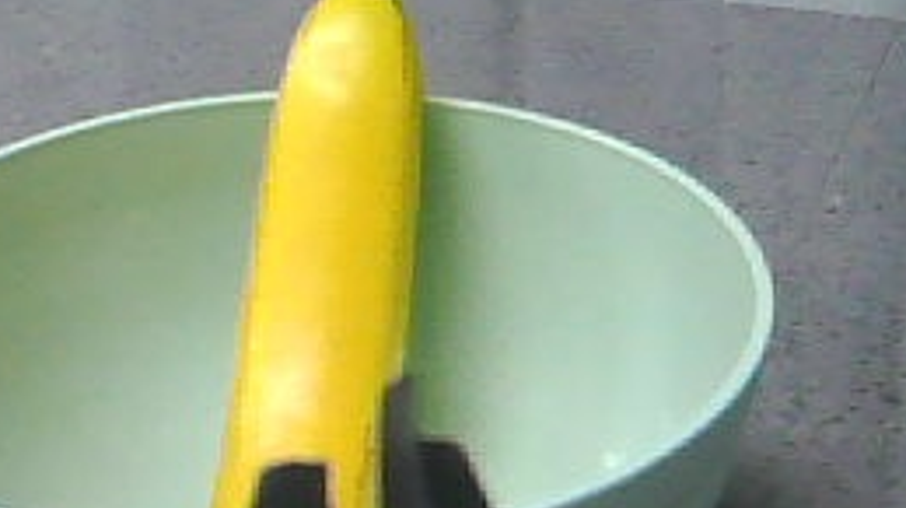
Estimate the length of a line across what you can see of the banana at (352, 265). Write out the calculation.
Actual span ≈ 3.7 cm
Endpoints: (254, 250), (410, 274)
Span in pixels = √((410 - 254)² + (274 - 250)²) = 158 px
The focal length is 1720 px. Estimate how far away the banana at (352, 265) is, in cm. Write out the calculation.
Distance from the camera = focal length × actual span / span in pixels = 1720 × 3.7 / 158 = 40.3 cm
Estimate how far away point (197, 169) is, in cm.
45.1
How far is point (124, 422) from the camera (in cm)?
44.0
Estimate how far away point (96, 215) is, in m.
0.441
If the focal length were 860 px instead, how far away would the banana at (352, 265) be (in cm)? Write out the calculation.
Distance from the camera = focal length × actual span / span in pixels = 860 × 3.7 / 158 = 20.1 cm
